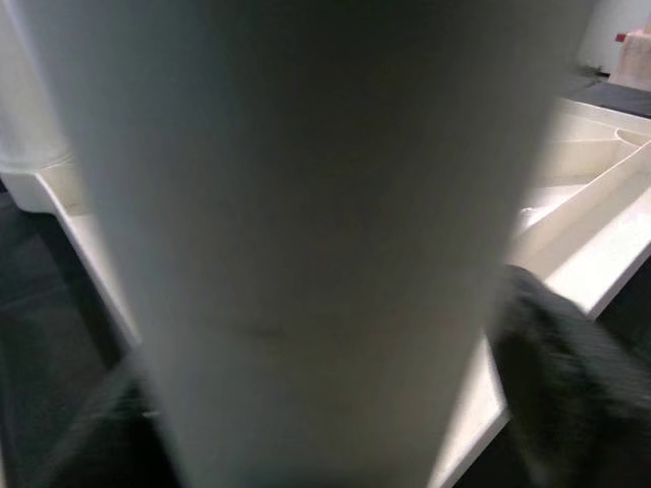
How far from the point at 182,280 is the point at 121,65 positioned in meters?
0.027

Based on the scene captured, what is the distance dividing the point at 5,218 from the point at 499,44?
1.223 ft

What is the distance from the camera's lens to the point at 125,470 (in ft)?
0.191

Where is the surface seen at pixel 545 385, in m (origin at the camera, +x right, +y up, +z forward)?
(0.036, -0.023, 0.065)

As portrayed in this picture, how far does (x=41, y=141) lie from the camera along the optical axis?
29.4cm

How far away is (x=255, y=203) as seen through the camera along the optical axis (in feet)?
0.156

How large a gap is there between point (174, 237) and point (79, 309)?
0.223m

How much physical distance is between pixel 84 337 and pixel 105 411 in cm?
18.6

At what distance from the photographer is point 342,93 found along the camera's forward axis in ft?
0.138

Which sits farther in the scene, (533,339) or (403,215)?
(533,339)

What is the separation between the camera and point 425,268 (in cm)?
5.1

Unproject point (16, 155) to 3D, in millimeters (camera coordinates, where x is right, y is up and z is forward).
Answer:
(-216, 64, 285)

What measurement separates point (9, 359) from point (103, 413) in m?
0.196

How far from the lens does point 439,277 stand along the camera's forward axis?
52 mm

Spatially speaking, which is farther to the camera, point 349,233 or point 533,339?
point 533,339

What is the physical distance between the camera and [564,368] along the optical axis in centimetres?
6.3

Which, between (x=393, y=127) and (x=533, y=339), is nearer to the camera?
(x=393, y=127)

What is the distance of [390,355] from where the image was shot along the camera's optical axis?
56 millimetres

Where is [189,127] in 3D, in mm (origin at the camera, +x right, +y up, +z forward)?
(-15, 13, 45)

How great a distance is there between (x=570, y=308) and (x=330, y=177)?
0.052m

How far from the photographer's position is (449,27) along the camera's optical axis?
0.127 feet
